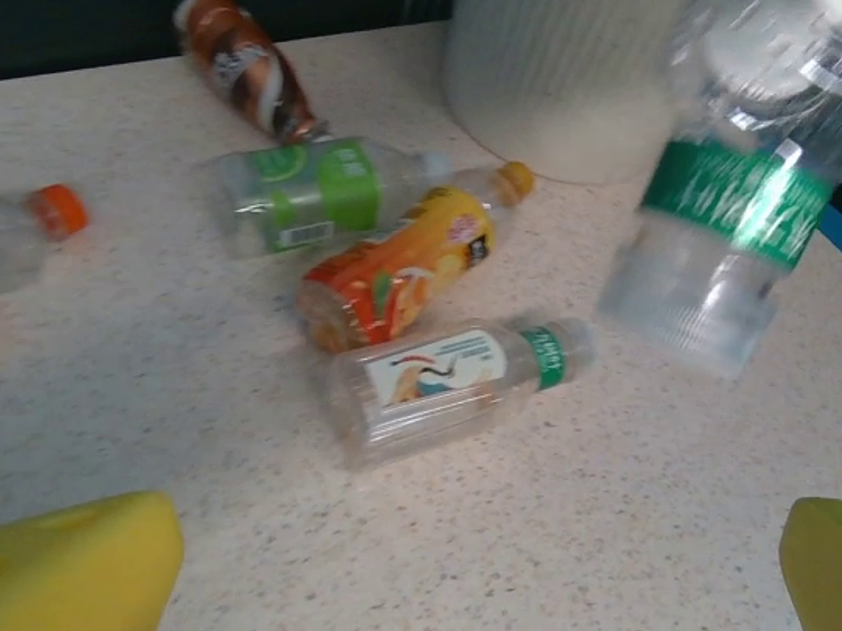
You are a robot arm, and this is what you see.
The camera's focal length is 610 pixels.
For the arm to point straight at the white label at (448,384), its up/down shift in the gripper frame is 109 millimeters down.
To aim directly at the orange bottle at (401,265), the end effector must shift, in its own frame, down.
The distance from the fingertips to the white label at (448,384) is 226 millimeters.
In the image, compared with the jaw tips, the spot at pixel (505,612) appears lower.
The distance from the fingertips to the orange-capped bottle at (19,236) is 354 millimeters.
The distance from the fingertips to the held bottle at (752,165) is 93 millimeters.
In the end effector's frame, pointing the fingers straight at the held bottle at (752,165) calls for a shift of 57 millimeters to the right and 41 millimeters up.
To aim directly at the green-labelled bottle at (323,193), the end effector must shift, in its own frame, down.
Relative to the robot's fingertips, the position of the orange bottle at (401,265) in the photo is higher.
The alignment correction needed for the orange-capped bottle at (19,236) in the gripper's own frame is 256 millimeters to the left and 44 millimeters down.
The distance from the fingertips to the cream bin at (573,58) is 406 millimeters.
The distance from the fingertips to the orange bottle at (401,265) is 270 millimeters.
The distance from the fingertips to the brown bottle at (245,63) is 431 millimeters.
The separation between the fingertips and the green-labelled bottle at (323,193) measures 322 millimeters.
